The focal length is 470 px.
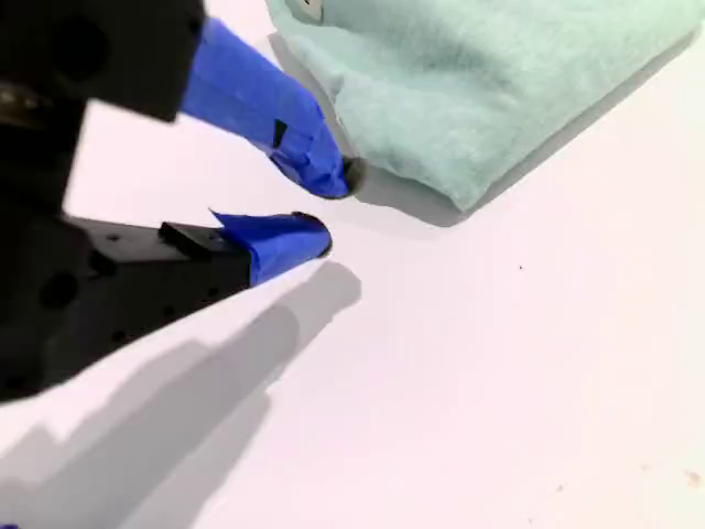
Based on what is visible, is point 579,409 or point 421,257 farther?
point 421,257

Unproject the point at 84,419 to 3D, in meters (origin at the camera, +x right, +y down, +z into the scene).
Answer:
(-0.093, 0.058, 0.155)

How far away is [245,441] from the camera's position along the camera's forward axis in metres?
0.135

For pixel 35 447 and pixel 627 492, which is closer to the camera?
pixel 627 492

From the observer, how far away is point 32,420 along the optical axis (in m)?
0.160

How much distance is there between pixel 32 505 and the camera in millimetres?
139

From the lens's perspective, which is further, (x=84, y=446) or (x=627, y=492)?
(x=84, y=446)

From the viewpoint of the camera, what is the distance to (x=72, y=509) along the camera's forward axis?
0.135 m

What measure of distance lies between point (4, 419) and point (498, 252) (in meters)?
0.175

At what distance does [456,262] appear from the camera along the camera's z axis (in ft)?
0.512

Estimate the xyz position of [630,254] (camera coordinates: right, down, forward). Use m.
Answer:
(0.075, 0.000, 0.142)

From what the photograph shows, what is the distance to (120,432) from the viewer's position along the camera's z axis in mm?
147

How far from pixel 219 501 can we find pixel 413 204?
0.393 feet

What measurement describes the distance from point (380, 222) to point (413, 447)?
0.089 m

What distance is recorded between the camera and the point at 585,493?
0.105 m

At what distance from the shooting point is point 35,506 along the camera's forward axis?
0.455ft

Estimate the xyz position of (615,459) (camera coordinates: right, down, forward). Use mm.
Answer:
(53, 50, 108)

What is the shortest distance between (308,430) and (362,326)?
0.119ft

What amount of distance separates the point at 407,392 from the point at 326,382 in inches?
0.97

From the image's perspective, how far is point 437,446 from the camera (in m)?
0.119

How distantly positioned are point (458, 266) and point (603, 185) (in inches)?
2.27
